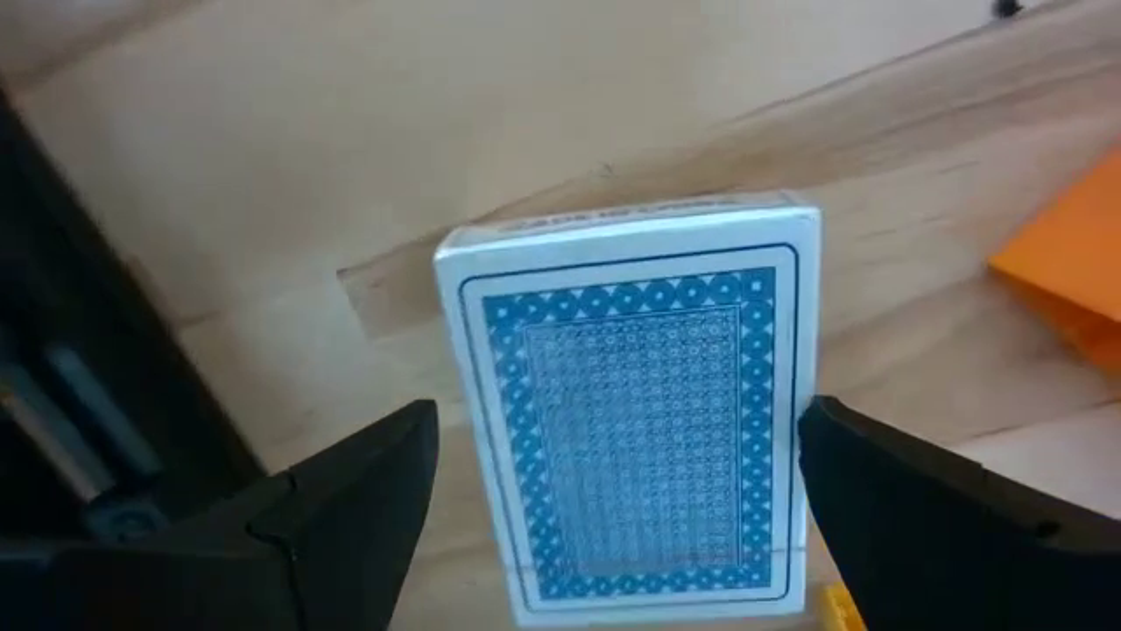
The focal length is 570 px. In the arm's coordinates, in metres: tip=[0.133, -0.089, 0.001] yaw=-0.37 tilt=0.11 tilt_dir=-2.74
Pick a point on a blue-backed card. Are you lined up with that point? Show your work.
Blue-backed card: pixel (634, 412)
Going straight down, the gripper lands at: (618, 419)
Error right in the image ~ 0.003 m
Error up in the image ~ 0.003 m
Image right, in the arm's axes = (cos(yaw), sin(yaw)) = (cos(-0.37), sin(-0.37)) = (0.932, -0.362)
Image up, in the arm's axes = (-sin(yaw), cos(yaw)) = (0.362, 0.932)
Move = error right * image right + error up * image up = 0.003 * (0.932, -0.362) + 0.003 * (0.362, 0.932) = (0.004, 0.002) m
Target = tip + move = (0.133, -0.089) + (0.004, 0.002) = (0.137, -0.087) m
Length of the move = sqrt(0.004**2 + 0.002**2) = 0.004 m
Lined up (within 0.02 m)? 0.004 < 0.02, so yes
